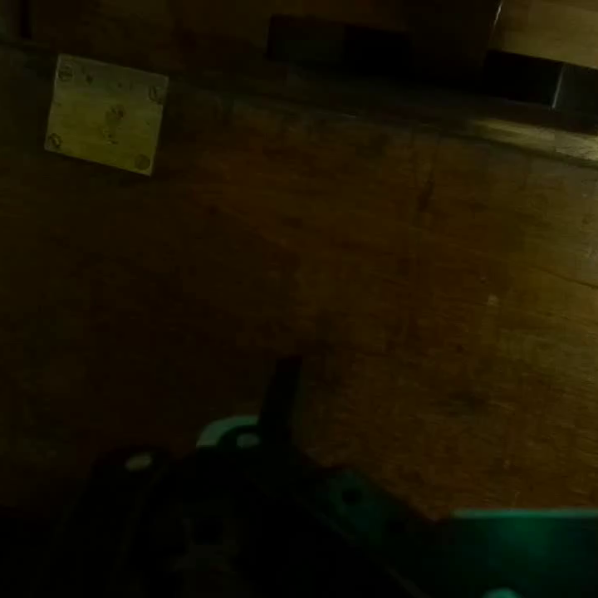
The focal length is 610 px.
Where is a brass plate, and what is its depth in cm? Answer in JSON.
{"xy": [106, 110], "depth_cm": 41.1}
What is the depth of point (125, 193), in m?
0.42
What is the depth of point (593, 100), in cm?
103.0
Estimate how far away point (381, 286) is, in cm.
40.3
